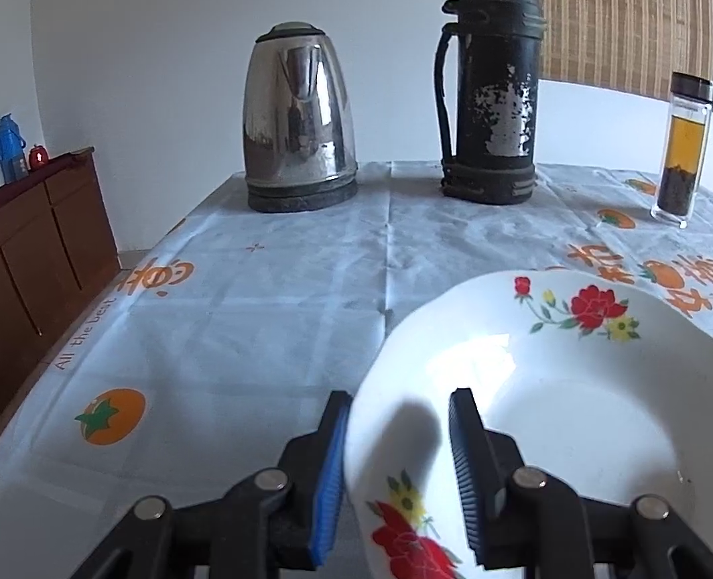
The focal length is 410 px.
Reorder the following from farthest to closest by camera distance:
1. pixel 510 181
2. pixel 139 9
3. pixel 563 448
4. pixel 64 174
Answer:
pixel 64 174 > pixel 139 9 > pixel 510 181 > pixel 563 448

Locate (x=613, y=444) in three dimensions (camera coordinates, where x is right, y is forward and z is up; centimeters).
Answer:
(10.0, 13.0, -6.2)

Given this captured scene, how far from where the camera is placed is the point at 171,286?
1.251ft

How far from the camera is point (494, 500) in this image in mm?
69

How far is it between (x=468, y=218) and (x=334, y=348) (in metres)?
0.266

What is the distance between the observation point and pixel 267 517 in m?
0.068

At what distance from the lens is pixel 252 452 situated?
0.695ft

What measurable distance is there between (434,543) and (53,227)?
2260 mm

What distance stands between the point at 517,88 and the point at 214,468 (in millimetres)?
493

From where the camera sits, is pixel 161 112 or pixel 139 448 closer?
pixel 139 448

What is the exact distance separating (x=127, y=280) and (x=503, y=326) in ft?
1.282

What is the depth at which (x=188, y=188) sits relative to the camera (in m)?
1.987

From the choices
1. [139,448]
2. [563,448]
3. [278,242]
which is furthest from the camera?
[278,242]

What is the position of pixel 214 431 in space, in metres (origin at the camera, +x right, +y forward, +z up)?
(-0.087, 0.226, -0.084)

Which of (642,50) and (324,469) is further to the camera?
(642,50)

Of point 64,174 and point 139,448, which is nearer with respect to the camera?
point 139,448

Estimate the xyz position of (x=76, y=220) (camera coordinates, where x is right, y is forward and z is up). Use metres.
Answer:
(-1.542, 1.841, 0.379)

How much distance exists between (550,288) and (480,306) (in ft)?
0.117

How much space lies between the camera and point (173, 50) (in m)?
1.591

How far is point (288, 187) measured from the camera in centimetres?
51.5

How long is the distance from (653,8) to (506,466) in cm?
219.8

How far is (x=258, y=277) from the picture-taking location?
14.95 inches

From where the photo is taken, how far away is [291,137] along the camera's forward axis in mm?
493
